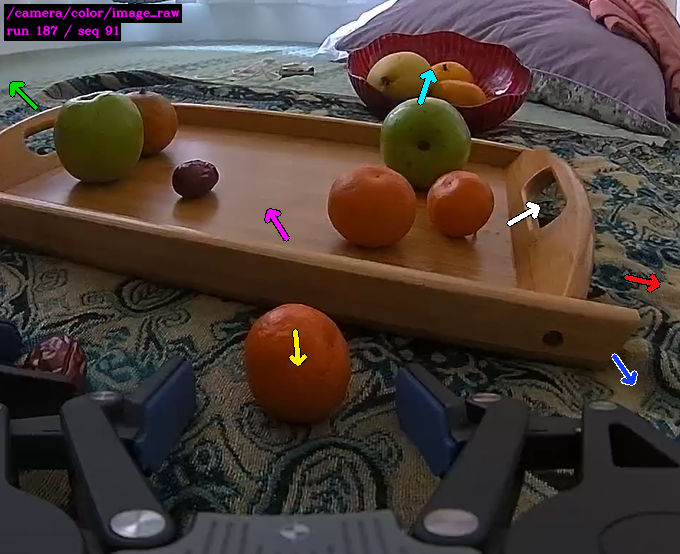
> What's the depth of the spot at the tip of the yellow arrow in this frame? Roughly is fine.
146 millimetres
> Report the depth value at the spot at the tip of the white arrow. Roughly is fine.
337 millimetres
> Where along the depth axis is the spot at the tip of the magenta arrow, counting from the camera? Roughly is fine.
283 millimetres
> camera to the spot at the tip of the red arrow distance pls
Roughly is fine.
239 millimetres
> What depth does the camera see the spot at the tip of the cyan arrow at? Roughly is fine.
556 millimetres
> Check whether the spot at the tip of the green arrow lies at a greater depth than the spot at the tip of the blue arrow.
yep
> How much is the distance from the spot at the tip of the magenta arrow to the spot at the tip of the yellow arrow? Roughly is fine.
152 millimetres
